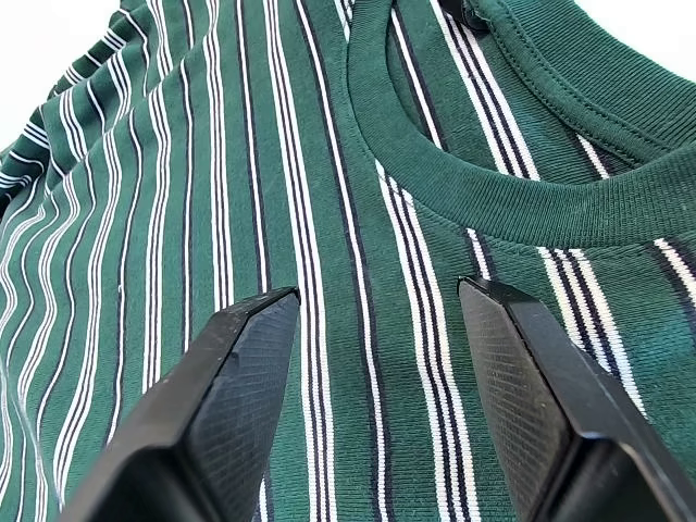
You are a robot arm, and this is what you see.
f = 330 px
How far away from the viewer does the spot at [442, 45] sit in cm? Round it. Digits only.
13
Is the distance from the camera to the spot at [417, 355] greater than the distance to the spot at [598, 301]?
Yes.
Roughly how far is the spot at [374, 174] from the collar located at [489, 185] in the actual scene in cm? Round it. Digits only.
5
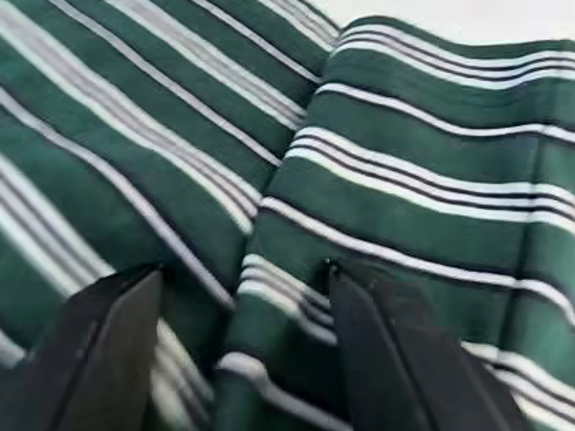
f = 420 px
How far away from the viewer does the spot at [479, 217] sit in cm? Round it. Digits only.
11
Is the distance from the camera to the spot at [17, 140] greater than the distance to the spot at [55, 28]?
No.
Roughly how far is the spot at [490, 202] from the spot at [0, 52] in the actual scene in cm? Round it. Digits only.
16
